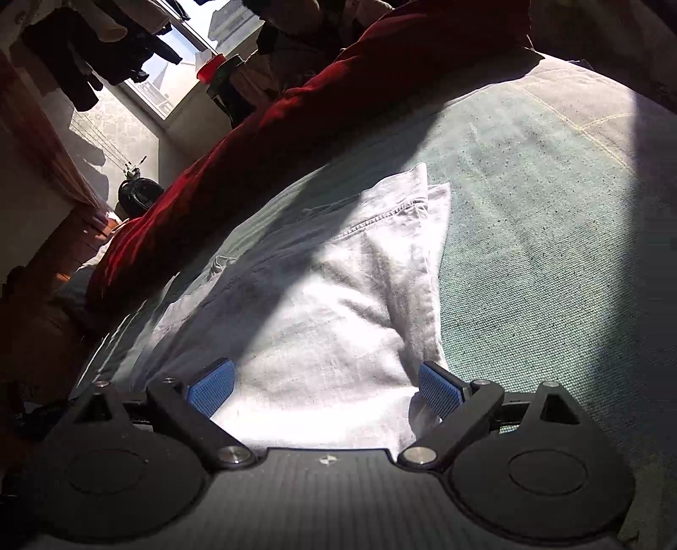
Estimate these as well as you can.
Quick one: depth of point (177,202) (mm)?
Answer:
About 716 millimeters
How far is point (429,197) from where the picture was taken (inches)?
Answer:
About 9.5 inches
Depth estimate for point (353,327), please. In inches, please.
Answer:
About 8.1 inches
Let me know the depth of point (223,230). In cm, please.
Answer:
About 62.1 centimeters
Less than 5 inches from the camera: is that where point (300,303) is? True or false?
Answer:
False
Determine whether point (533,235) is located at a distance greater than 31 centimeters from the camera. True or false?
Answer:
False
